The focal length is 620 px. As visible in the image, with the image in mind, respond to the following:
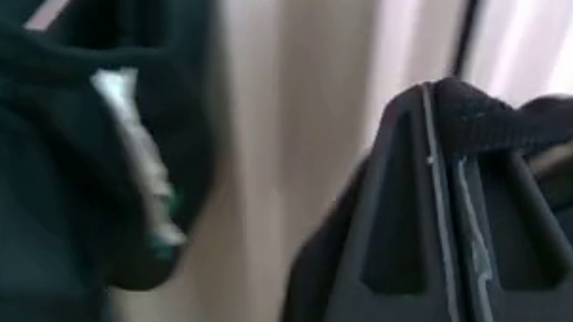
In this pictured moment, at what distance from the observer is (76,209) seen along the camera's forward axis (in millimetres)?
411

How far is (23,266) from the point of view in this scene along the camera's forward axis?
0.352 metres

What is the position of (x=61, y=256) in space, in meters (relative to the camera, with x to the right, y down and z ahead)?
(-0.125, 0.054, 0.378)

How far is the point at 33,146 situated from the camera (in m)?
0.374

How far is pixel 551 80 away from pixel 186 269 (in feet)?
2.386

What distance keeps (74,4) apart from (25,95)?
130 millimetres

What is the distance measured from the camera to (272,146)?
0.957 meters

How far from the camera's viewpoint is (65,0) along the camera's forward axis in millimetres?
463

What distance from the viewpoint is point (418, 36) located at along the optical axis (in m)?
0.933

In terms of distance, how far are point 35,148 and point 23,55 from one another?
5.4 centimetres

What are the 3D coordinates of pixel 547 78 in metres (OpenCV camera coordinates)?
(0.470, -0.149, 1.048)

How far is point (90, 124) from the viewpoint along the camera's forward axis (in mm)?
406

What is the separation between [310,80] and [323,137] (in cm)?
10.9

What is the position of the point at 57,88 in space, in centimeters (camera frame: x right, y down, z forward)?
(-13.0, -4.3, 38.3)

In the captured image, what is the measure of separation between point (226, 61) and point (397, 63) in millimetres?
297

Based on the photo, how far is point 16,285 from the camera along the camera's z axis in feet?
1.138

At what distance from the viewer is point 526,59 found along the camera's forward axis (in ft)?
3.233
